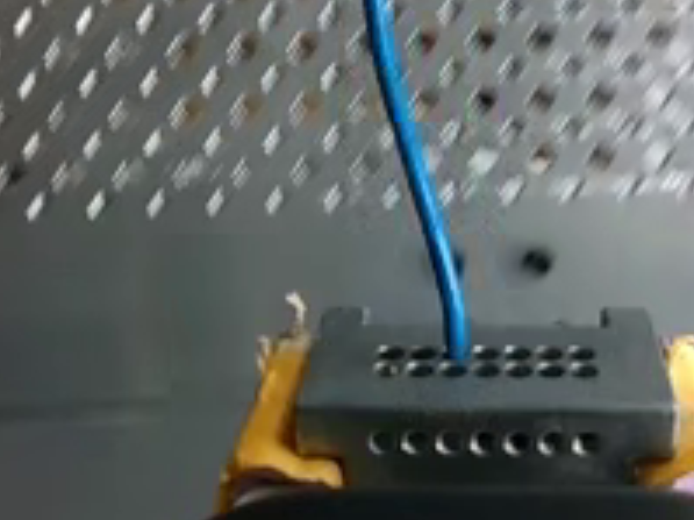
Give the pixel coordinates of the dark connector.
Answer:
(486,392)

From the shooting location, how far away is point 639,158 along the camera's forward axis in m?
0.349

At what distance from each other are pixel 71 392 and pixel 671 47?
23.6cm

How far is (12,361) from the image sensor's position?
376 mm

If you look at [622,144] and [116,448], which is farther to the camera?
[116,448]

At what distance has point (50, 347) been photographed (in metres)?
0.375

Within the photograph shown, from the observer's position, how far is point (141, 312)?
37.1 cm

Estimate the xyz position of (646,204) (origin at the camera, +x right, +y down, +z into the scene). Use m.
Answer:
(0.103, -0.019, 0.351)

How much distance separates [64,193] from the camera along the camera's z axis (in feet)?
1.206

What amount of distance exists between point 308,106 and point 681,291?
0.143 m

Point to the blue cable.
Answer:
[392, 71]

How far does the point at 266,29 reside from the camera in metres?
0.354

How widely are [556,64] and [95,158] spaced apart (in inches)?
6.23

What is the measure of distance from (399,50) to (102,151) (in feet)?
0.345

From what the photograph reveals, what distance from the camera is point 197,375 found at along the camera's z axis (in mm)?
372

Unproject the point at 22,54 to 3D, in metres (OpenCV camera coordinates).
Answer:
(-0.107, -0.068, 0.363)

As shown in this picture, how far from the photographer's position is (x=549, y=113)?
35.0cm
